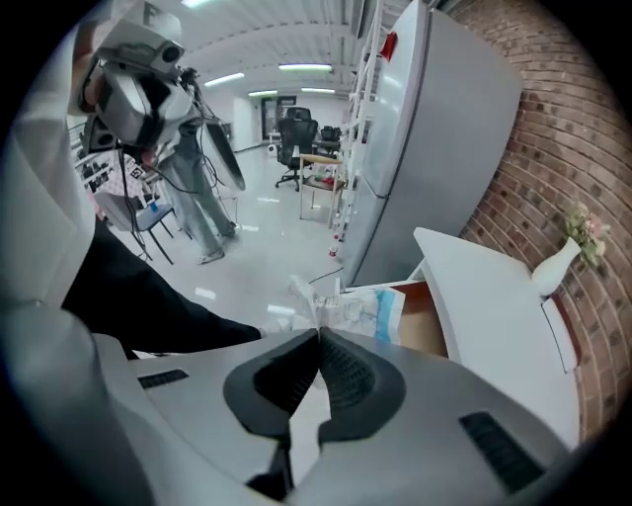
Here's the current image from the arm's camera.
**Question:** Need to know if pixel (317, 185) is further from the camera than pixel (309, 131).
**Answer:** No.

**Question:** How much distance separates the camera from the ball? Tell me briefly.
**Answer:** I can't find the ball in this picture.

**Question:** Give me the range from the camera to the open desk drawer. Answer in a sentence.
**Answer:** The distance between the lens and the open desk drawer is 38.3 centimeters.

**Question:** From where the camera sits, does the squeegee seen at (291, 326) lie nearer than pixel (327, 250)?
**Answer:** I can't tell, because I don't see any squeegee.

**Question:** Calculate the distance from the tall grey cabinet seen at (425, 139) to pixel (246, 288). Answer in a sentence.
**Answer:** The segment joining the tall grey cabinet seen at (425, 139) and pixel (246, 288) has a length of 132.9 centimeters.

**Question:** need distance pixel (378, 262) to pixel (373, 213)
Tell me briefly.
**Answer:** Pixel (378, 262) and pixel (373, 213) are 35.1 centimeters apart.

